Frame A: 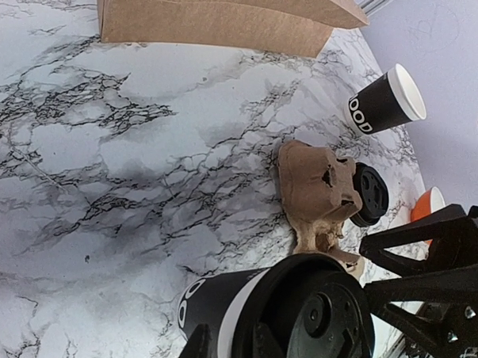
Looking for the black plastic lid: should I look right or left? right
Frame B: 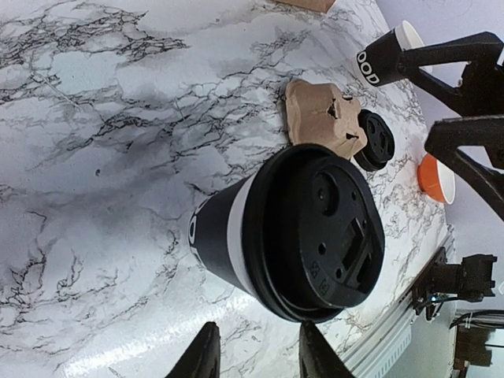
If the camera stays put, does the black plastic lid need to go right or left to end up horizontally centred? left
